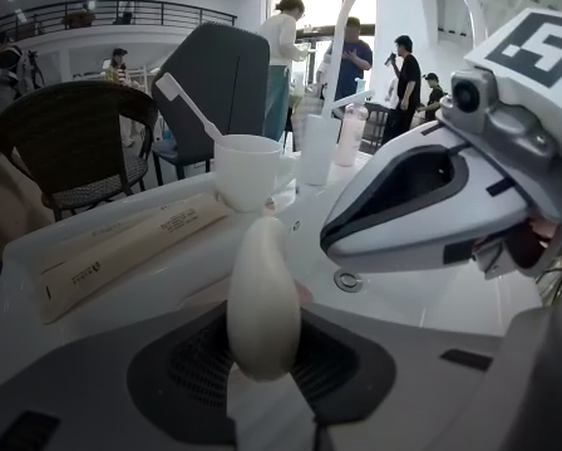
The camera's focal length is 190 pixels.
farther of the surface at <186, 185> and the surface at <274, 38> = The surface at <274, 38>
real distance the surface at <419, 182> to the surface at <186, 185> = 236 mm
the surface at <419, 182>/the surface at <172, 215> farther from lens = The surface at <172, 215>
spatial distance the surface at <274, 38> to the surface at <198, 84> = 1195 mm
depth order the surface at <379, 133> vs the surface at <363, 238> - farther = The surface at <379, 133>
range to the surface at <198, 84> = 416 mm
